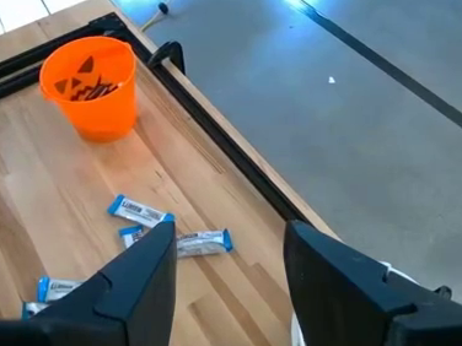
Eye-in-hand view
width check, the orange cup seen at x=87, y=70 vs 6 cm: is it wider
Yes

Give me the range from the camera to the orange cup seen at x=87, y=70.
Approximately 68.4 cm

